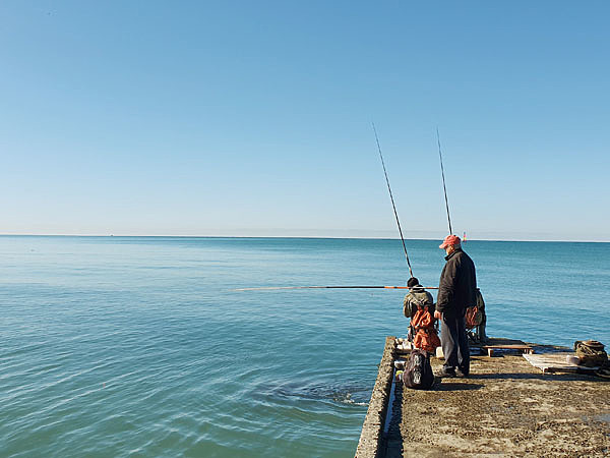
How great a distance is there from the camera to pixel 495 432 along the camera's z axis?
4270 mm

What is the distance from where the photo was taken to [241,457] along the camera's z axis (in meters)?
6.53

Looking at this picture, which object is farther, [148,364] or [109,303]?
[109,303]

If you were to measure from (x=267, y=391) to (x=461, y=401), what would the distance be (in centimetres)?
518

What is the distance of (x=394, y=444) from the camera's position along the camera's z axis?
4203 mm

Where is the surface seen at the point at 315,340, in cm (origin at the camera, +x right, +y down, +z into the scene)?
(35, 361, 1419)

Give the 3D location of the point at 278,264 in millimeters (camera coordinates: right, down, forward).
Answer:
(-3432, 4468, 55719)

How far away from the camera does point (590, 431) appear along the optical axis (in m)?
4.24

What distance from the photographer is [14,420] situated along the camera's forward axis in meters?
7.60

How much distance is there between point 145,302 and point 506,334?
15979mm

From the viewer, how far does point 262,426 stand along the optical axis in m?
7.50

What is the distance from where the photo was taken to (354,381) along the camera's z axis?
10.1m

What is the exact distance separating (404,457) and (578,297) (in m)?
27.1

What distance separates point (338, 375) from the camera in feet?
34.6

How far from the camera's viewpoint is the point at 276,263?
190 feet

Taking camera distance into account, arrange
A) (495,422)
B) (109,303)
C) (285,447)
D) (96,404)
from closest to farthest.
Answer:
(495,422)
(285,447)
(96,404)
(109,303)

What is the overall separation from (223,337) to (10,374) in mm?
5970

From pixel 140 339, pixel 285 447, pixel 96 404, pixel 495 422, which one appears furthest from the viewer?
pixel 140 339

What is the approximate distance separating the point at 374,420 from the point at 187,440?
150 inches

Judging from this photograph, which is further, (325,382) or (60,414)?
(325,382)

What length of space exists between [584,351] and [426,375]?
8.31 ft

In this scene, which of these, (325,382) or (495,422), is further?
(325,382)

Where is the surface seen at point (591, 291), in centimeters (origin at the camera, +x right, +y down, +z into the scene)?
(1903, 416, 2909)
